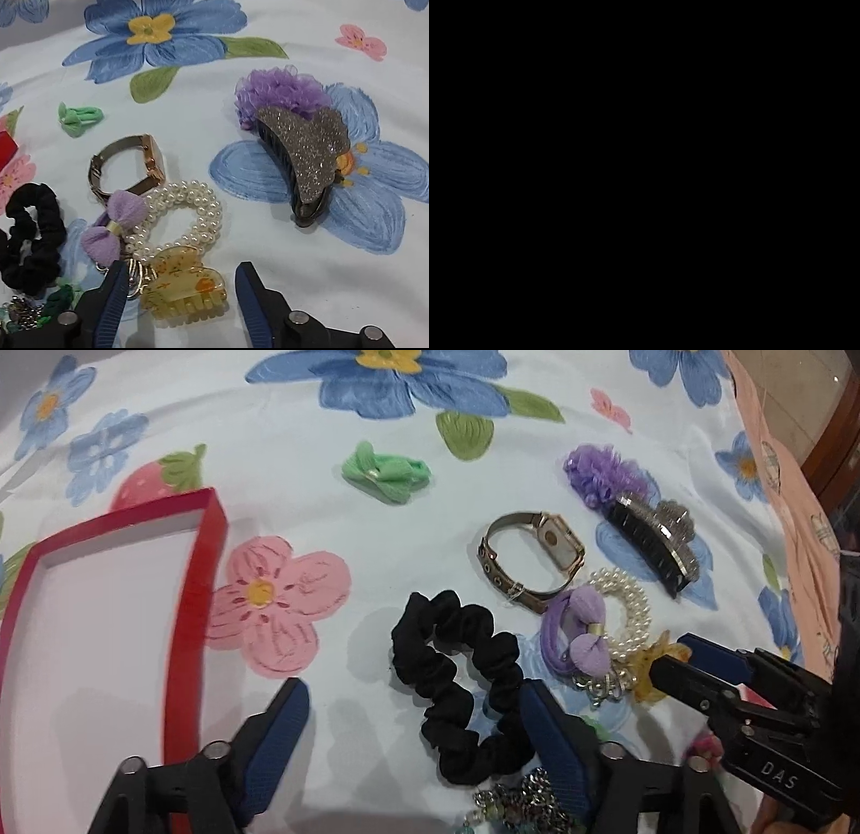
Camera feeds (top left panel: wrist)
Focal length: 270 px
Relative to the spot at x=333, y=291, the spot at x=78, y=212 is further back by 5.8 cm.
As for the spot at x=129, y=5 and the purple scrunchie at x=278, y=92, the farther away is the spot at x=129, y=5.
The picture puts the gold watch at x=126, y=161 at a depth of 21.1 cm.
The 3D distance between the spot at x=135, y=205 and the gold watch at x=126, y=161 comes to 6.3 cm.
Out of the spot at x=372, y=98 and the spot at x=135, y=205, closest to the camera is the spot at x=135, y=205.
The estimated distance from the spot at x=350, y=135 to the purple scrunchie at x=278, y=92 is 7.1 cm.
